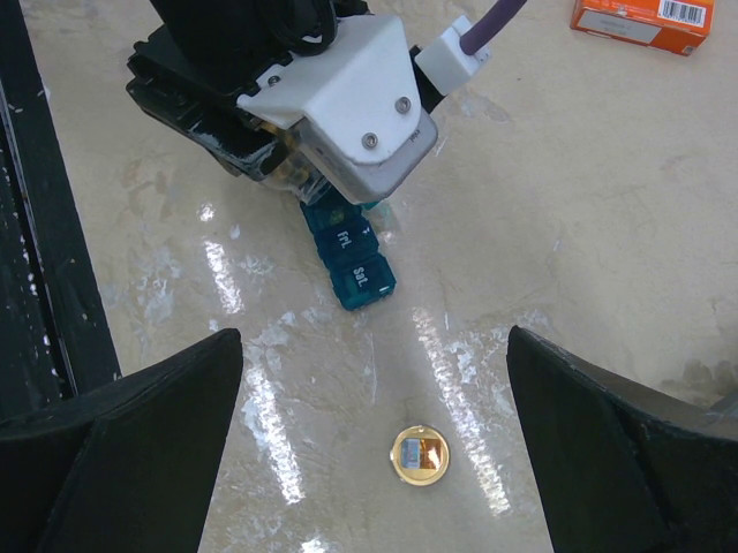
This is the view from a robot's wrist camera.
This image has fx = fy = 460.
Would a 50 millimetres slot accommodate the round gold cap widthwise? Write 1 for yes and 0 for no. -> 1
